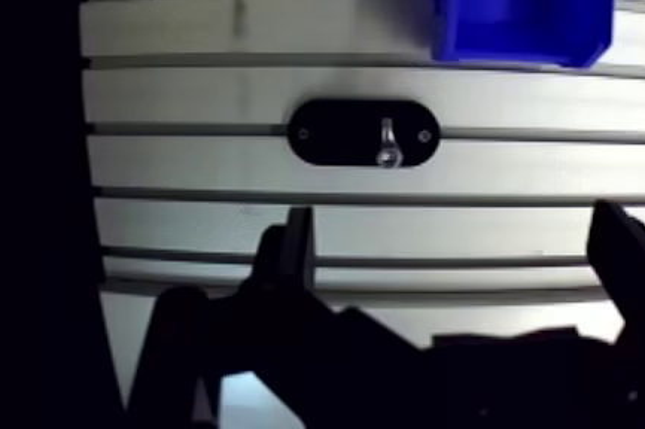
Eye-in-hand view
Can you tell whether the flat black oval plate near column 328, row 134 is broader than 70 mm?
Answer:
No
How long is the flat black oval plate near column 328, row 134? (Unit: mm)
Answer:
I'd guess 106 mm.
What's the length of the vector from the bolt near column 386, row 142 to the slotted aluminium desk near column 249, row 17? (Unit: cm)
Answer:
~12.7 cm
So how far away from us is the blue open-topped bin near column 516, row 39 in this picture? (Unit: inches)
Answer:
Maybe 14.3 in.
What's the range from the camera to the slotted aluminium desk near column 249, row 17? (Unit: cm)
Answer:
About 38.1 cm from the camera.
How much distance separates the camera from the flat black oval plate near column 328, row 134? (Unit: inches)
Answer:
15.2 in.
